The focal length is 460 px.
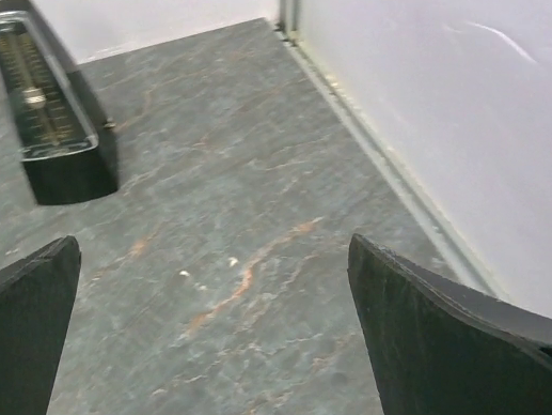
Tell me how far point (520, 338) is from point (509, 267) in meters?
0.414

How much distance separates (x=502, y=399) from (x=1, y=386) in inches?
3.65

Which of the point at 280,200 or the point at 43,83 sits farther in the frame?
the point at 280,200

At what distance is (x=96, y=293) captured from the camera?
414mm

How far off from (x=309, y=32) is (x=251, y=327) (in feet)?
1.487

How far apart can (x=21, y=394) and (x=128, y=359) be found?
300mm

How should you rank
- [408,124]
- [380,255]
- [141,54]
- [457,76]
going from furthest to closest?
[141,54] → [408,124] → [457,76] → [380,255]

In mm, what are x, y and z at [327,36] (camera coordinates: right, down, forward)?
(68, -231, 630)

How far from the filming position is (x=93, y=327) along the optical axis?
395 millimetres

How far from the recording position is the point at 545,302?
428mm

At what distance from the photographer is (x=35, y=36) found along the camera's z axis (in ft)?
1.181

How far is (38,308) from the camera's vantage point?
110mm

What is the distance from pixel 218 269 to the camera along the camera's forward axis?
43.4 centimetres

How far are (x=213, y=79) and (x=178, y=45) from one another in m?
0.097

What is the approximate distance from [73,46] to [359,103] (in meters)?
0.398

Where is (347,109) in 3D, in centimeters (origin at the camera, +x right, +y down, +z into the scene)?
(8.5, -12.0, 57.7)

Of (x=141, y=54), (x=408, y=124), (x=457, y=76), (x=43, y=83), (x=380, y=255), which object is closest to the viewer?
(x=380, y=255)

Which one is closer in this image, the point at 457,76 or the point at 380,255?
the point at 380,255

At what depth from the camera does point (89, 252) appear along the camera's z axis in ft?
1.442

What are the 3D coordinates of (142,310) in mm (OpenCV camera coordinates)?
(-121, 93, 407)

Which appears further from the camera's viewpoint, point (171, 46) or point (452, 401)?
point (171, 46)

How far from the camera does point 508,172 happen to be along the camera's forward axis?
421 millimetres

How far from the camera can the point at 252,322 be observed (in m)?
0.405
